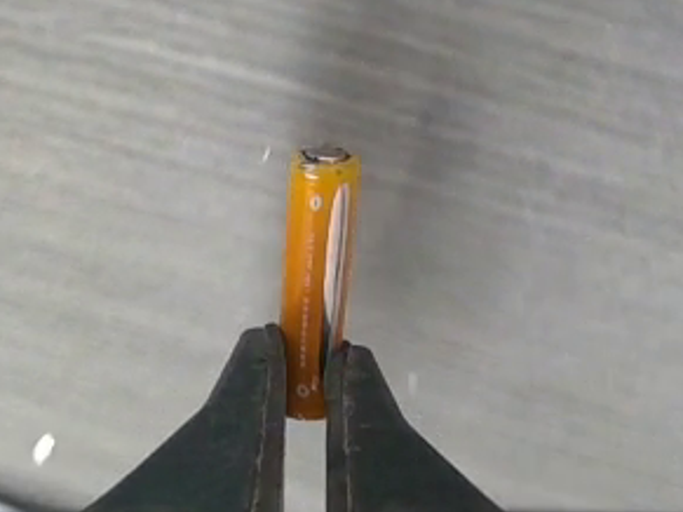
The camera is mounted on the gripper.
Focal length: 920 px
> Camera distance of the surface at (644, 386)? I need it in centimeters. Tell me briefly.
The surface at (644, 386) is at a depth of 18 cm.
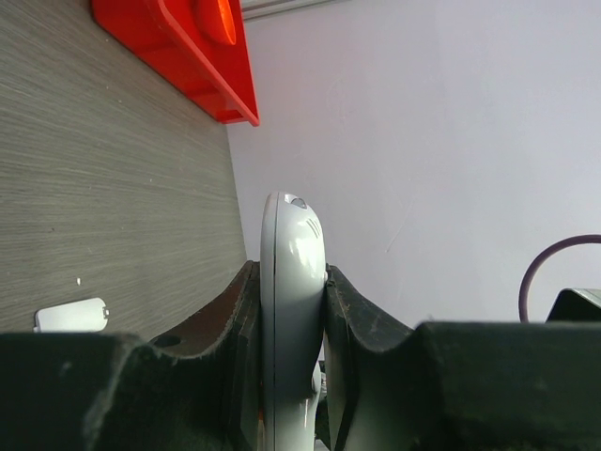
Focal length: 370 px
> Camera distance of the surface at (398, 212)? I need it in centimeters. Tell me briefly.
The surface at (398, 212) is at a depth of 80 cm.
